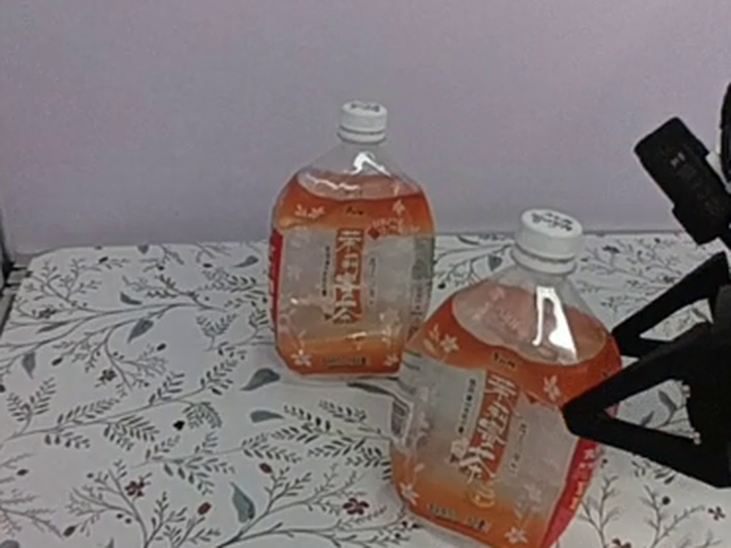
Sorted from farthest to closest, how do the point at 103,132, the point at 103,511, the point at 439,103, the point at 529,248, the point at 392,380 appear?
the point at 439,103 > the point at 103,132 > the point at 392,380 > the point at 103,511 > the point at 529,248

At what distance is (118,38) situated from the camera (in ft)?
1.813

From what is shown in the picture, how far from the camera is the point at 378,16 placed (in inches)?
23.27

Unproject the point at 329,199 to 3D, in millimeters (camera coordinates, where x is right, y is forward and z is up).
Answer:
(-23, 428, 48)

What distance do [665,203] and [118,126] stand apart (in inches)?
24.92

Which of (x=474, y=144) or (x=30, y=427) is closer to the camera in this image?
(x=30, y=427)

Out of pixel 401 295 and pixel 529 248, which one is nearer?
pixel 529 248

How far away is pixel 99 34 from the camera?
54.6 cm

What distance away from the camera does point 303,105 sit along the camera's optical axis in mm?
623

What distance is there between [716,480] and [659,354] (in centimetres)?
5.9

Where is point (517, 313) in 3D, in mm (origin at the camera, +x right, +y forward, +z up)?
(70, 302, -18)

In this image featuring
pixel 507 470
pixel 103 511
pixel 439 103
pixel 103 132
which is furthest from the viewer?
pixel 439 103

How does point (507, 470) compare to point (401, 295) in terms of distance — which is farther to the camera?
point (401, 295)

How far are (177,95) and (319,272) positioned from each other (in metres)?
0.255

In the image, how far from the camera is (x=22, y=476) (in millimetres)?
386

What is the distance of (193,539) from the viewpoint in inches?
14.26

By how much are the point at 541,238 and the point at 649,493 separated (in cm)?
23.5

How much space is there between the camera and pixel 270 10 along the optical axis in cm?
56.9

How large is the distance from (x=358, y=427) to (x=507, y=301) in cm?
18.9

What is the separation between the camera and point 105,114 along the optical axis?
586 mm

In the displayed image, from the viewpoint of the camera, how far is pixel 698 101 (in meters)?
0.701

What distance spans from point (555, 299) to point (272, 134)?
405mm

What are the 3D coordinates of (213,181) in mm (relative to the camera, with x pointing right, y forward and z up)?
(-150, 644, 90)
